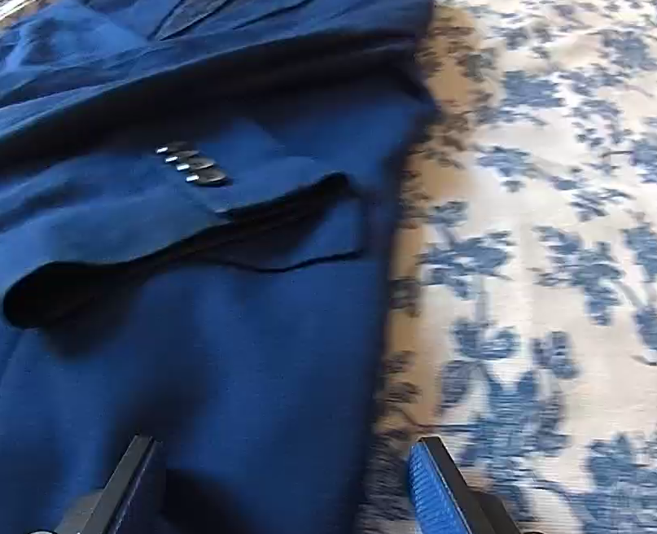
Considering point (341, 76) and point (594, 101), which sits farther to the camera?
point (594, 101)

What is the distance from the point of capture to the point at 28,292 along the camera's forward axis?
0.469ft

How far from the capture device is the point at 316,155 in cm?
21.4

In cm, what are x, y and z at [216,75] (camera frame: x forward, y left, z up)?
(25.0, 5.7, 10.3)

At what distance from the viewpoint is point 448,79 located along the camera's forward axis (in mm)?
325

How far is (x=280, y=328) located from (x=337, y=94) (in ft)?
0.554

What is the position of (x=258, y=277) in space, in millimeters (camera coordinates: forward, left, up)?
(155, 22, -3)

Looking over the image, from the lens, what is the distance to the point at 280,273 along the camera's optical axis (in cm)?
15.6

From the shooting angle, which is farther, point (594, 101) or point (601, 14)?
point (601, 14)

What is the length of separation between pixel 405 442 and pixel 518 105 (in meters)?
0.259

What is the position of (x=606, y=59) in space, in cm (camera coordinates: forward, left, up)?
(37.7, -25.3, 19.2)

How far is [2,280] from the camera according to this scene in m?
0.134

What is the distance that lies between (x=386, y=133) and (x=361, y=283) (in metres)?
0.104

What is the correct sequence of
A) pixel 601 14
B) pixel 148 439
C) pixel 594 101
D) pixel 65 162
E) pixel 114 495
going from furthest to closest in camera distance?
pixel 601 14
pixel 594 101
pixel 65 162
pixel 148 439
pixel 114 495

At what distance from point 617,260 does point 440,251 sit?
8.0 cm

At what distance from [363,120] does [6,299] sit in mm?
182

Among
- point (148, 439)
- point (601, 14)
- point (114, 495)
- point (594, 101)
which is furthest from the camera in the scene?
point (601, 14)

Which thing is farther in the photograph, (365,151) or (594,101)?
(594,101)

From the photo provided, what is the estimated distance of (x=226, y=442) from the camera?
11.8 centimetres

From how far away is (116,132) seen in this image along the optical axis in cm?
23.1

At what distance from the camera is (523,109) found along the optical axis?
0.984 ft

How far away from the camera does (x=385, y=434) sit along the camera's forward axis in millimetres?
127

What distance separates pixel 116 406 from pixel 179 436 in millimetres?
20
